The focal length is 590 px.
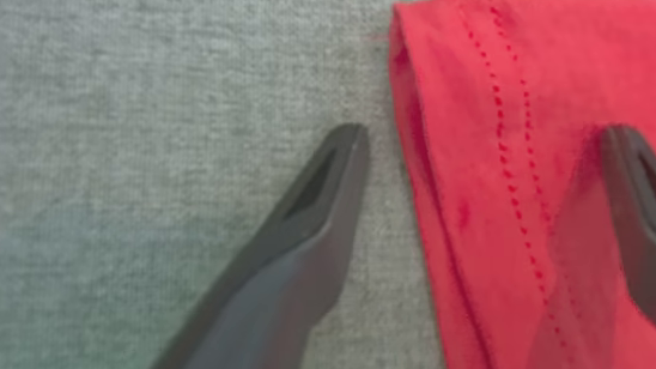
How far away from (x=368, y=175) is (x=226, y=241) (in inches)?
0.87

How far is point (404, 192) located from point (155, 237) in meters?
0.036

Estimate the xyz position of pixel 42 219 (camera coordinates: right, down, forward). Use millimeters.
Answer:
(-37, 4, 88)

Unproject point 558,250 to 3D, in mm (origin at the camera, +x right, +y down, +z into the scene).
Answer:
(38, 11, 93)

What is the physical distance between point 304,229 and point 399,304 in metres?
0.022

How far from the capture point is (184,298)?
9.0cm

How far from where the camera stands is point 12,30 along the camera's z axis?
8.9 centimetres

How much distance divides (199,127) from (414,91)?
0.033 meters

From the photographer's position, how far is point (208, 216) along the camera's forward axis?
0.090m

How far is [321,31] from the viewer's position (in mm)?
94

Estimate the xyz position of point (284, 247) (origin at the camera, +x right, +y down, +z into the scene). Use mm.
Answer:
(-5, 8, 80)

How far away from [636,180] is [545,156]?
0.016 meters

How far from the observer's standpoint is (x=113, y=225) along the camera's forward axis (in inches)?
3.51

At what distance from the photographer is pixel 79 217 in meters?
0.089

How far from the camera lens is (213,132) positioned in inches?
3.59

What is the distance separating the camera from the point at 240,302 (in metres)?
0.075

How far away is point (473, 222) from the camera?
0.092 m

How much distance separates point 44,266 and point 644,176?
85 millimetres
